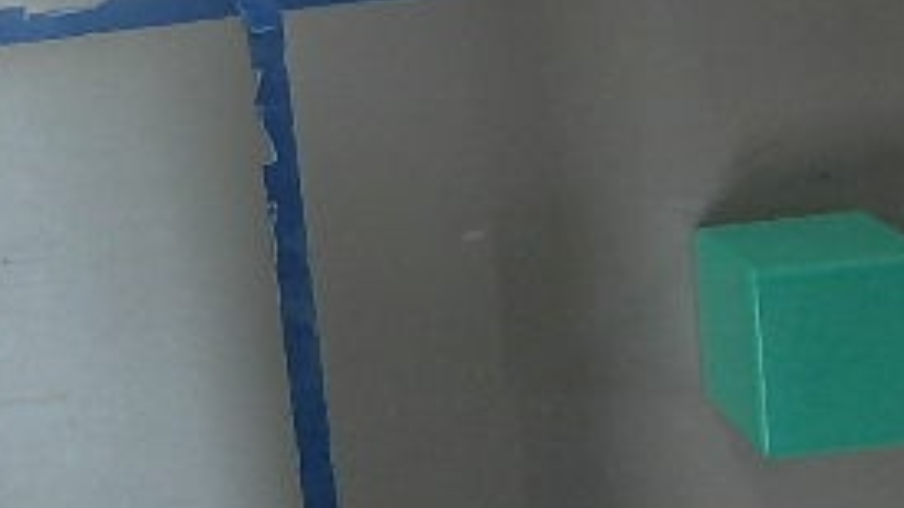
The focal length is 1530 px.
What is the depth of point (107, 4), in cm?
42.2
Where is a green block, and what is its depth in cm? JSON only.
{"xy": [823, 308], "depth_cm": 38.7}
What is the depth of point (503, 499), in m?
0.442
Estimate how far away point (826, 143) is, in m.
0.434
